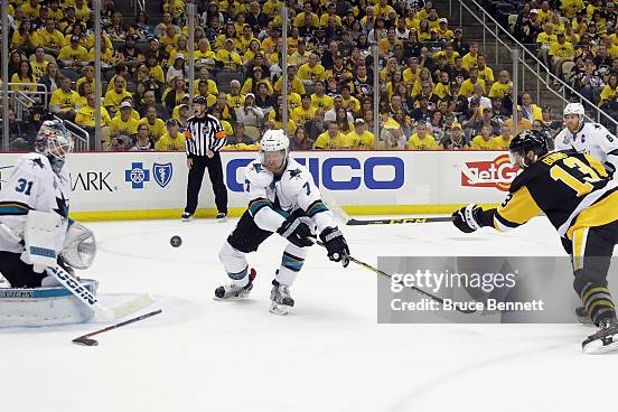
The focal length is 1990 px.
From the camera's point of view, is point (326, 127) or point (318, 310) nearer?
point (318, 310)

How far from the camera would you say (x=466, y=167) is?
22559 millimetres

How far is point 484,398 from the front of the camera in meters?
7.00

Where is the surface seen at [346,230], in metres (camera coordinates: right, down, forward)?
(0.35, 0.22, 18.40)

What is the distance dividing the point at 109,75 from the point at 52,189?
423 inches

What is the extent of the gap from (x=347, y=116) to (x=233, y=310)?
11.4 m

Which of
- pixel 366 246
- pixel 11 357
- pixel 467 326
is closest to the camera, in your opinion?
pixel 11 357

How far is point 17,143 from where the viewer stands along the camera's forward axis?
18762 mm

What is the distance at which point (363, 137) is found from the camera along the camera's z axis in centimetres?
2175

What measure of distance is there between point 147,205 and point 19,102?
2.34m

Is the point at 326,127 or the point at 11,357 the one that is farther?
the point at 326,127

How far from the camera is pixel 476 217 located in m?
10.00

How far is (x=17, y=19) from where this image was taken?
19.8 meters

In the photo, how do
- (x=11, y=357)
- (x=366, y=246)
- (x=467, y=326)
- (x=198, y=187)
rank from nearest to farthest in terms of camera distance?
1. (x=11, y=357)
2. (x=467, y=326)
3. (x=366, y=246)
4. (x=198, y=187)

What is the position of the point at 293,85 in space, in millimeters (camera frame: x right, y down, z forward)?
(-161, -1281, 21240)

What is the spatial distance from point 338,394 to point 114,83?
1316cm

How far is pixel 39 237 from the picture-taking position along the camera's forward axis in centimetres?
896

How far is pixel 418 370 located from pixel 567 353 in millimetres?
892

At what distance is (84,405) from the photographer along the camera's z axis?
6.68m

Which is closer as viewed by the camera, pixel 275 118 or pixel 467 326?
pixel 467 326

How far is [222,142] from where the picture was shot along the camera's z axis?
20475mm

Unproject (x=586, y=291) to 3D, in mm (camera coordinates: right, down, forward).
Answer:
(1184, 366, 8518)

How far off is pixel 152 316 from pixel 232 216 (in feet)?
37.6
